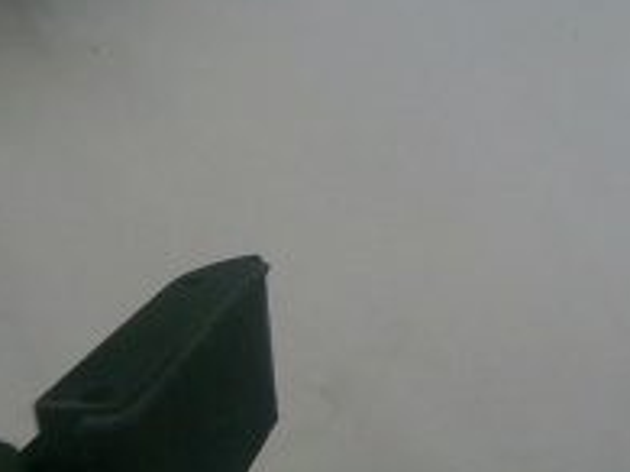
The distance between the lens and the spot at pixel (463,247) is 219 mm.
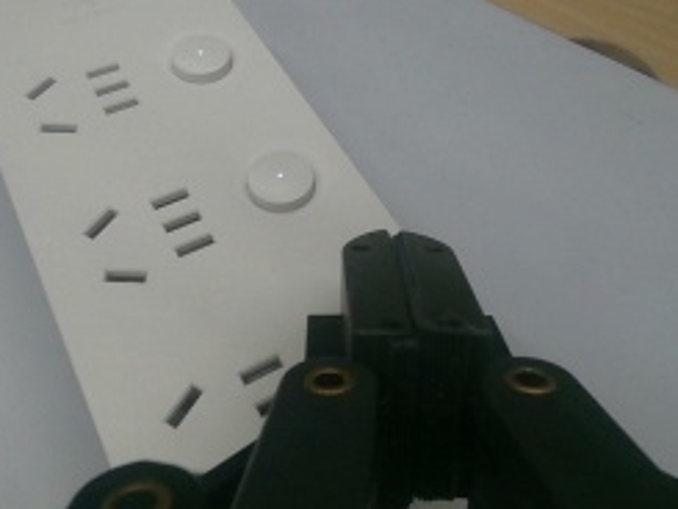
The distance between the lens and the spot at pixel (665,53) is 239 mm.
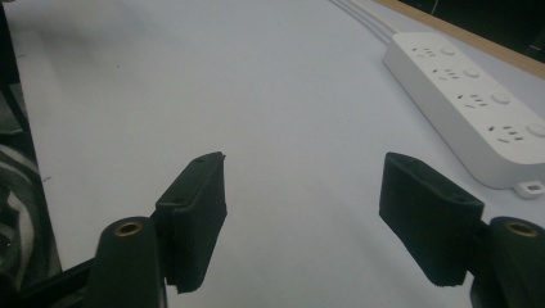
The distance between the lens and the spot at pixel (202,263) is 76 mm.
